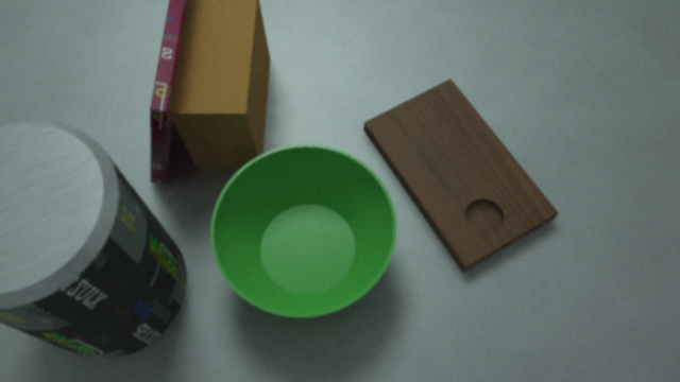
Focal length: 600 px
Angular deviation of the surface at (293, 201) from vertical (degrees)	40°
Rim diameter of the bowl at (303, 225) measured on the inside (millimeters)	85 millimeters
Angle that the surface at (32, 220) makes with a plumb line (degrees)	90°
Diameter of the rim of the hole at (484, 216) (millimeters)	21 millimeters
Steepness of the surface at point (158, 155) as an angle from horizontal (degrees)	89°
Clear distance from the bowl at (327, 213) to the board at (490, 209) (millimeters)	29 millimeters
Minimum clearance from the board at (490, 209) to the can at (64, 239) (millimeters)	122 millimeters
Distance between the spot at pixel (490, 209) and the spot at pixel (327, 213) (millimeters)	88 millimeters
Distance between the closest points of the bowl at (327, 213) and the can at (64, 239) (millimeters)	20 millimeters
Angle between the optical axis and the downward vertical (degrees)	25°
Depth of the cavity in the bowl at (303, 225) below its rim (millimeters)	32 millimeters
